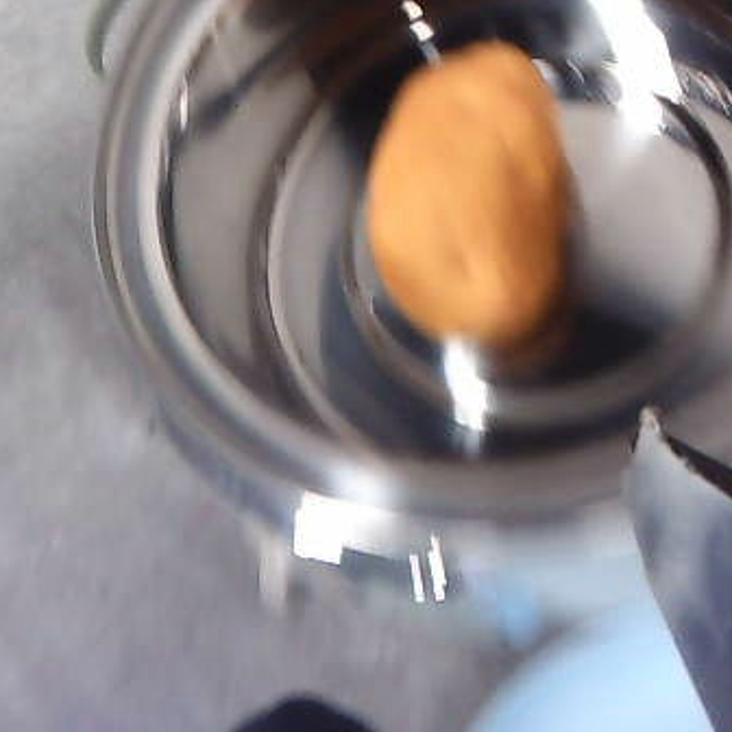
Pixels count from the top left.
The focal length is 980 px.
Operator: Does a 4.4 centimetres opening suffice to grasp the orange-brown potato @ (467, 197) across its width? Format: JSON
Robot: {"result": false}
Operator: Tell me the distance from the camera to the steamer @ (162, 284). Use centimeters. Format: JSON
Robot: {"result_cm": 29.3}
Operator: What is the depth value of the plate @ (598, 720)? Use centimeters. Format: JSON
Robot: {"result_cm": 30.5}
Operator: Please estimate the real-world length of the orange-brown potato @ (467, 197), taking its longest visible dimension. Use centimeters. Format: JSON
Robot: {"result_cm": 9.2}
